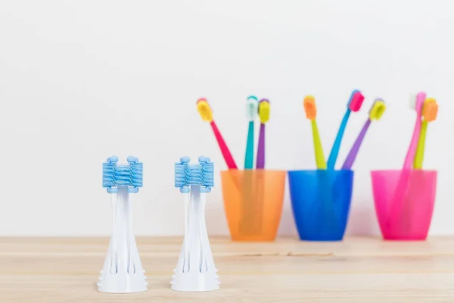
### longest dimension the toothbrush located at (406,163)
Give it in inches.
6.7

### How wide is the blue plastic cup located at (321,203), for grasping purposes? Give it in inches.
3.4

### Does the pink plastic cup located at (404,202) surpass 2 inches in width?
Yes.

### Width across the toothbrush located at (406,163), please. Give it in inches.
0.4

